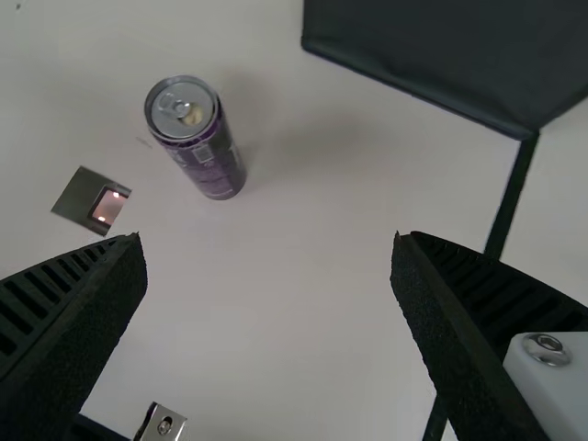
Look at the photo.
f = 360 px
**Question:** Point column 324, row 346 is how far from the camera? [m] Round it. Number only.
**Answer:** 0.37

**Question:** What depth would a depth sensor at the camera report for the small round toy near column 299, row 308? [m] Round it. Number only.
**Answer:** not visible

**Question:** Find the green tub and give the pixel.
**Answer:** not visible

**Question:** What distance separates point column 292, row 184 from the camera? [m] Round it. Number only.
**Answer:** 0.40

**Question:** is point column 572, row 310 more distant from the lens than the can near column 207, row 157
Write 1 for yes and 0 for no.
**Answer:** 0

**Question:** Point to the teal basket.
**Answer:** not found

